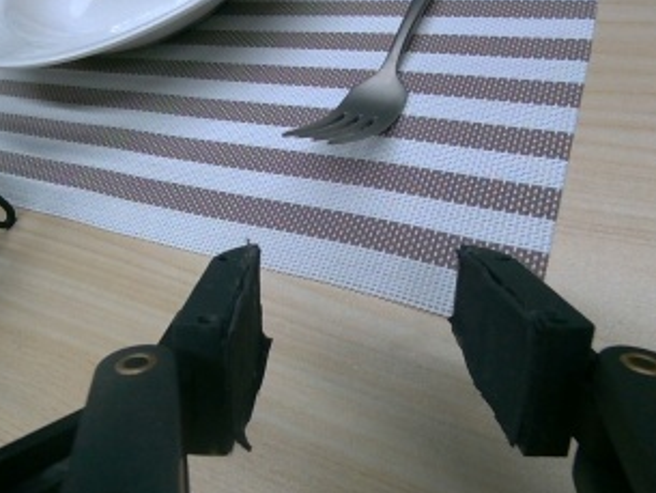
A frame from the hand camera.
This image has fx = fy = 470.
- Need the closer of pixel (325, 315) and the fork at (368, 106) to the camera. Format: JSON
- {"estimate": "pixel (325, 315)"}
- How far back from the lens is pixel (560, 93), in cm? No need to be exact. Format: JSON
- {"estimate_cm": 16}
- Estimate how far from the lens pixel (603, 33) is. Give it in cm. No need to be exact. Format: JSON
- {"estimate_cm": 17}
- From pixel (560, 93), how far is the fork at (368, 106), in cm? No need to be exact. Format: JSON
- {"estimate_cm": 7}
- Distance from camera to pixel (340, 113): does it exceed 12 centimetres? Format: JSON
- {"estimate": true}
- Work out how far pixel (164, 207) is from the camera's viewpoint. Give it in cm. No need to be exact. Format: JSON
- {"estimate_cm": 18}
